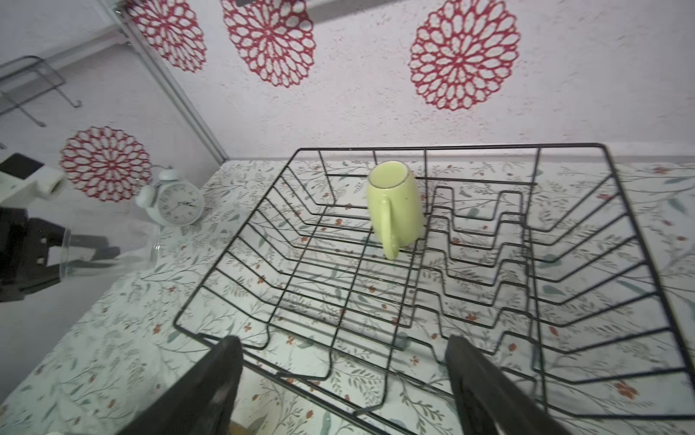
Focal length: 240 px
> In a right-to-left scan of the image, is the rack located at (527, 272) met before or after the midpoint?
before
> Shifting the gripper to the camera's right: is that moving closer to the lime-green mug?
yes
